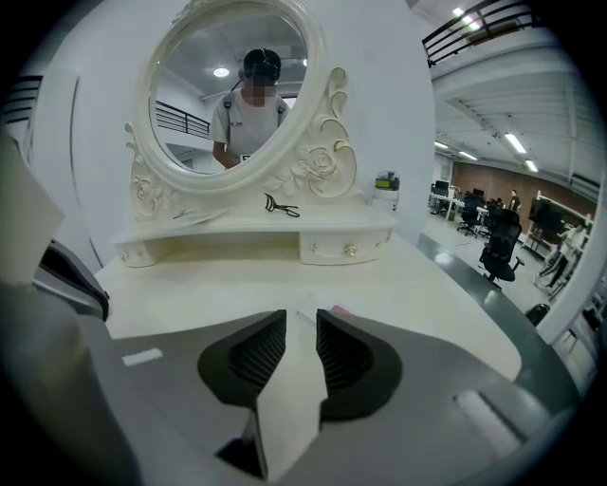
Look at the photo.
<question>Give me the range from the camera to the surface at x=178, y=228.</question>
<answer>I'd estimate 234 mm.</answer>
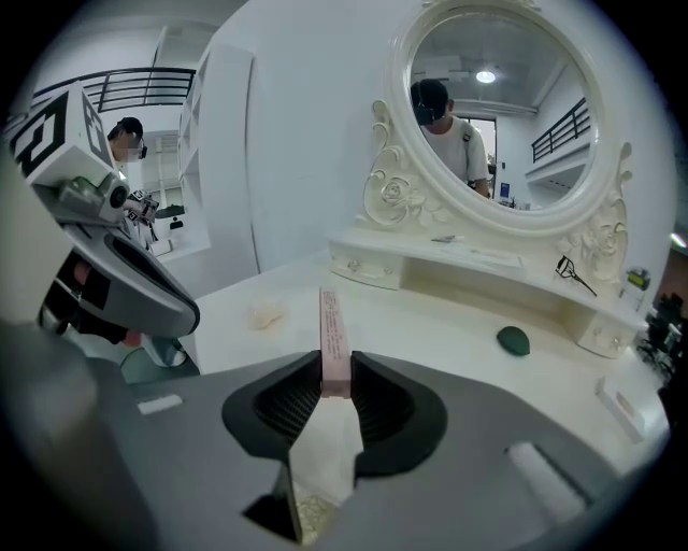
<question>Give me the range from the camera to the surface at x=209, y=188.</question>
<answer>I'd estimate 606 mm.</answer>
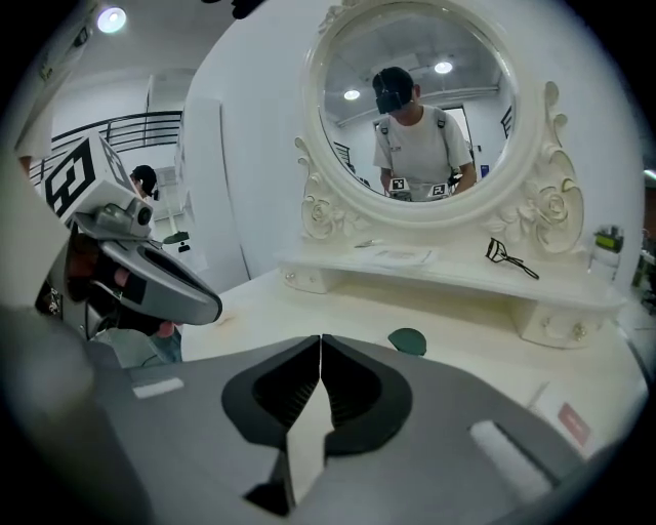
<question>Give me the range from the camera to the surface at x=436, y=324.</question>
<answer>I'd estimate 210 mm.</answer>
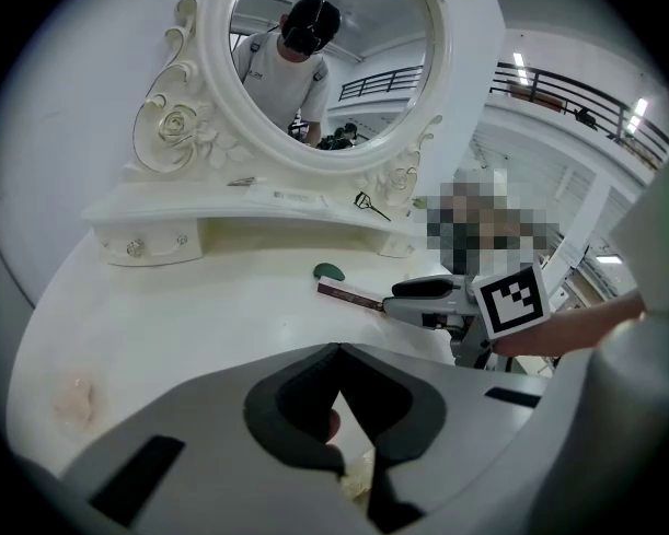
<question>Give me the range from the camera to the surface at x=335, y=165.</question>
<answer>I'd estimate 312 mm.</answer>
